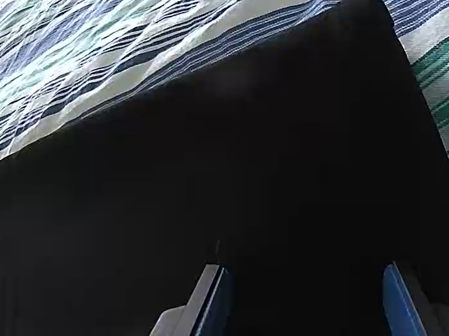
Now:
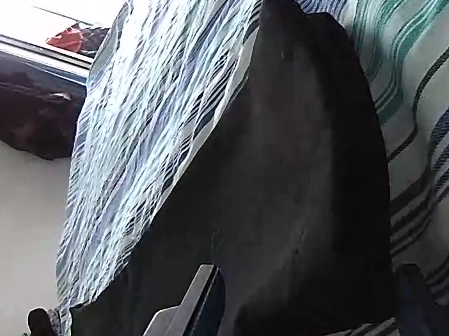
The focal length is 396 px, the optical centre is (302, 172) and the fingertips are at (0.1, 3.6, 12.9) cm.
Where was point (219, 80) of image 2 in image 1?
[177, 23]
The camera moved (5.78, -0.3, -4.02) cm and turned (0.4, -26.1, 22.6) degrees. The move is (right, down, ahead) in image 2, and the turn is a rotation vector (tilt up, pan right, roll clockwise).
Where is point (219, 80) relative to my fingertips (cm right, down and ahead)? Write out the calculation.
Match in image 1: (177, 23)
Lens distortion: too large to triangulate
Depth ≈ 27.4 cm
Right of the camera ≈ -6.0 cm
Down from the camera ≈ -6.6 cm
From the fingertips = (right, down, depth) - fingertips = (-6.0, -6.6, 27.4) - (0.1, 3.6, 12.9) = (-6.1, -10.2, 14.5) cm
Would the fingertips close on that exact spot? no
